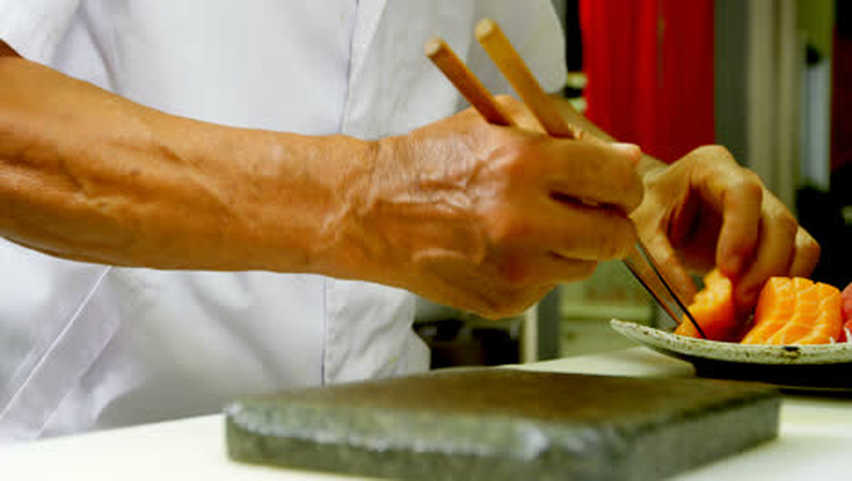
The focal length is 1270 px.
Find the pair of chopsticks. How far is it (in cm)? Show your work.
Position in the image: (550, 128)
Edges: (441, 40), (703, 336)
Apparent size = √((703 - 441)² + (336 - 40)²) = 395 px
Real size ≈ 24.0 cm
Depth = focal length × real size / apparent size = 1270 × 24.0 / 395 = 77.2 cm
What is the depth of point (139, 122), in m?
0.862
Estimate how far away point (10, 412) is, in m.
1.032
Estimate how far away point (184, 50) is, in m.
1.093
